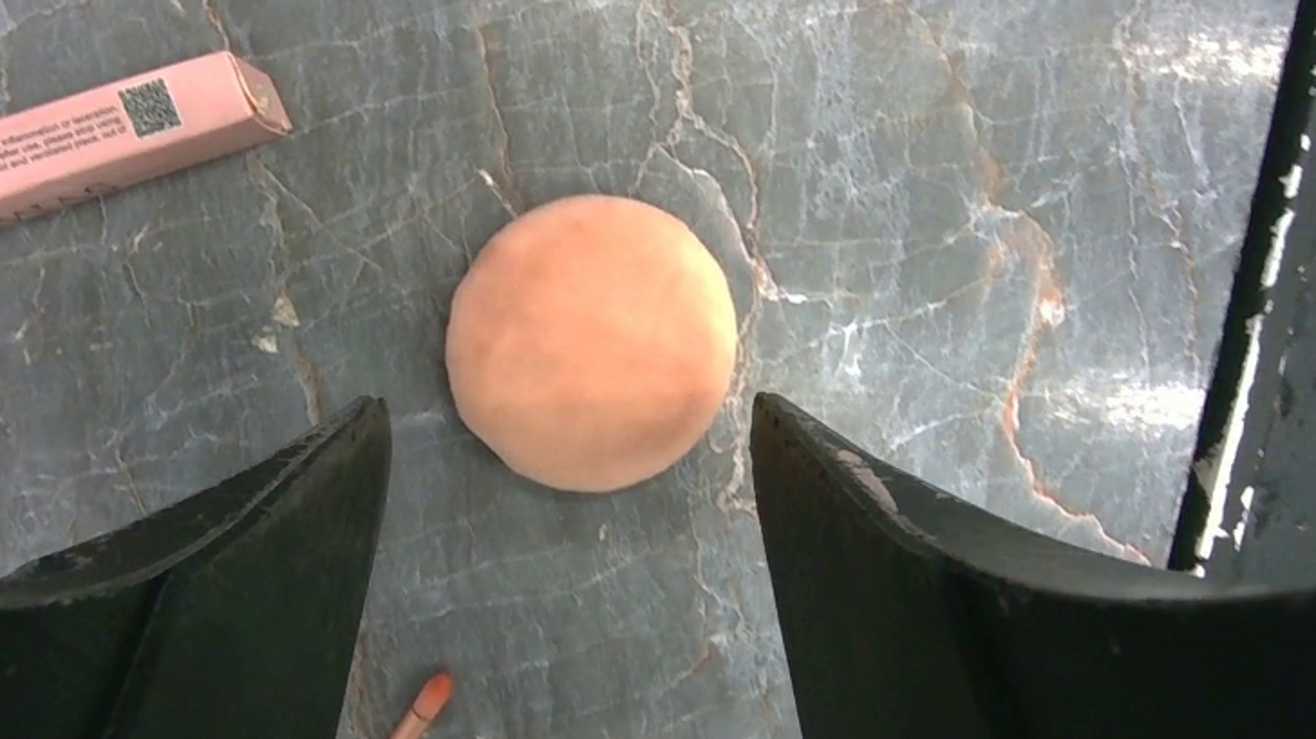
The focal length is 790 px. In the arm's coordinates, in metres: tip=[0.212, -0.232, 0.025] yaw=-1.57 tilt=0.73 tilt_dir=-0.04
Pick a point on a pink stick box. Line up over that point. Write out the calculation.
Pink stick box: at (18, 163)
Going straight down, the gripper lands at: (567, 406)
Gap right in the image ≈ -0.093 m
Gap up in the image ≈ 0.047 m
Image right, in the arm's axes = (cos(yaw), sin(yaw)) = (cos(-1.57), sin(-1.57)) = (0.001, -1.000)
Image up, in the arm's axes = (-sin(yaw), cos(yaw)) = (1.000, 0.001)
Move = gap right × image right + gap up × image up = -0.093 × (0.001, -1.000) + 0.047 × (1.000, 0.001) = (0.047, 0.093) m
Goal = tip + move = (0.212, -0.232) + (0.047, 0.093) = (0.259, -0.139) m
Distance to move = √(0.047² + 0.093²) = 0.104 m
Lined up before the move (within 0.02 m)? 0.104 ≥ 0.02, so no
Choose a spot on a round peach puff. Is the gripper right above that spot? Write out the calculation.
Round peach puff: at (592, 340)
Going straight down, the gripper lands at: (567, 406)
Gap right in the image ≈ 0.005 m
Gap up in the image ≈ 0.013 m
Image right, in the arm's axes = (cos(yaw), sin(yaw)) = (cos(-1.57), sin(-1.57)) = (0.001, -1.000)
Image up, in the arm's axes = (-sin(yaw), cos(yaw)) = (1.000, 0.001)
Move = gap right × image right + gap up × image up = 0.005 × (0.001, -1.000) + 0.013 × (1.000, 0.001) = (0.013, -0.005) m
Goal = tip + move = (0.212, -0.232) + (0.013, -0.005) = (0.225, -0.237) m
Distance to move = √(0.013² + (-0.005)²) = 0.014 m
Lined up (within 0.02 m)? 0.014 < 0.02, so yes
